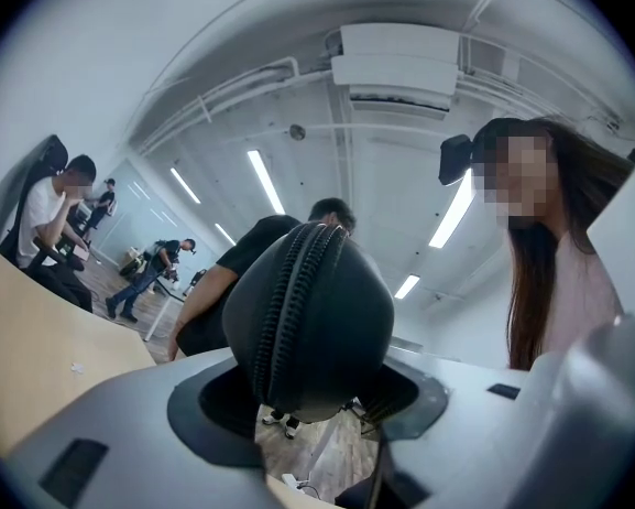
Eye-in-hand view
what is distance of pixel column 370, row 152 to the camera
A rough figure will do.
roughly 2.05m
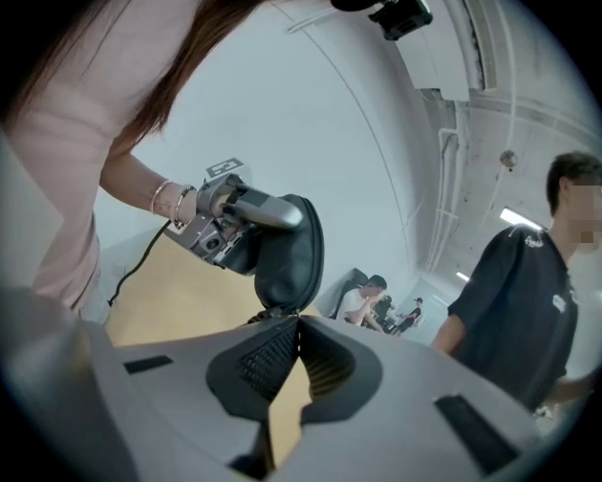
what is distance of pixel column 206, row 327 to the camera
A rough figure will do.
roughly 0.40m
